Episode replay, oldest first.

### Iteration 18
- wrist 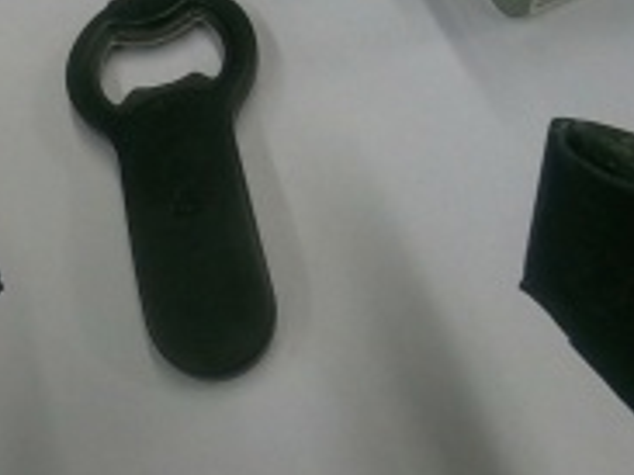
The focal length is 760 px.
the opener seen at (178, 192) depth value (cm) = 15

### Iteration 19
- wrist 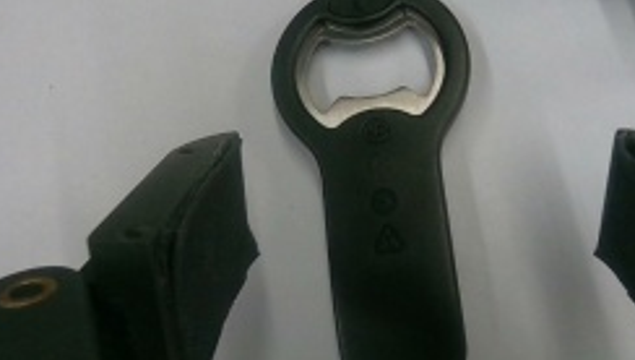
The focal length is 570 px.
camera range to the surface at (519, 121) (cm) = 13
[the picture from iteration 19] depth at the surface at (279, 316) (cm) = 13
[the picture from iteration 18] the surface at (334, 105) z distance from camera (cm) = 17
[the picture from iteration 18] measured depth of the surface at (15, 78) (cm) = 18
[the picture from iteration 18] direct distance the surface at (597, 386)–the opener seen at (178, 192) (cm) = 9
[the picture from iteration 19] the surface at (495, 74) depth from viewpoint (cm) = 13
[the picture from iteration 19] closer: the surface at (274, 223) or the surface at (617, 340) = surface at (617, 340)
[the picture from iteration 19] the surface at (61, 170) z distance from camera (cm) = 15
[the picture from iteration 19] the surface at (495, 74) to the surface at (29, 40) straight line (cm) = 12
